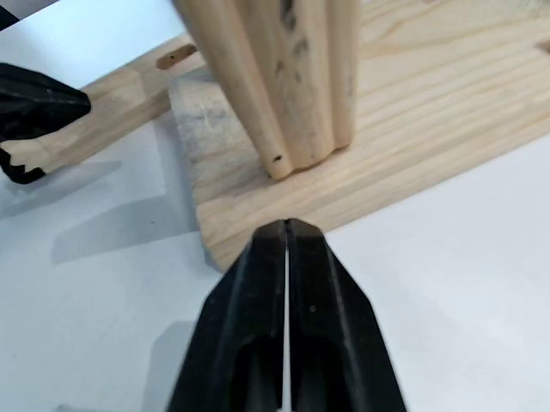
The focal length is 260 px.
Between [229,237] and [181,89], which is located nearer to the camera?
[229,237]

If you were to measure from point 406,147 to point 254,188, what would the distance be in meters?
0.07

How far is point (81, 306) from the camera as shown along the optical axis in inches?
4.81

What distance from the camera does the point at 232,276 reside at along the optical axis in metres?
0.07

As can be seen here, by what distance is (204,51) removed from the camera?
2.74 inches

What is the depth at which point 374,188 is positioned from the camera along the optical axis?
0.11 metres

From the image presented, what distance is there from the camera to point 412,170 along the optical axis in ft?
0.36

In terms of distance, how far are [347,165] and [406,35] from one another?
0.10 meters

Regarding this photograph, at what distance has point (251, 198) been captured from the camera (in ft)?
0.36

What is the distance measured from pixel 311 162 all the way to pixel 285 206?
21 mm

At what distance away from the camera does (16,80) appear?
11.9cm

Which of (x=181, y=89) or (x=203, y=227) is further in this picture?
(x=181, y=89)

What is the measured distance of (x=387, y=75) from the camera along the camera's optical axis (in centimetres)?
13.2

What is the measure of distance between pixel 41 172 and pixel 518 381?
0.27 metres

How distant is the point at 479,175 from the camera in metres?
0.12

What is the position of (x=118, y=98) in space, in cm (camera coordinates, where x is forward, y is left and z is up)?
(17.8, 10.9, 8.3)

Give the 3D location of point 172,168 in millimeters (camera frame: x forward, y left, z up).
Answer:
(166, 68, 33)

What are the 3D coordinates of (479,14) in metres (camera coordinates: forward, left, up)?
(0.146, -0.115, 0.118)

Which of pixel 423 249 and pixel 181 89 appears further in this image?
pixel 181 89

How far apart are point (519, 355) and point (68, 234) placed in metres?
0.21

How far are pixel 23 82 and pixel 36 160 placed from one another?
0.06m

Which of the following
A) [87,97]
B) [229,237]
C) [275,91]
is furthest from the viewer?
[87,97]

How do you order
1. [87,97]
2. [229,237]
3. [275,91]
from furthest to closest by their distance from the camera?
[87,97]
[229,237]
[275,91]
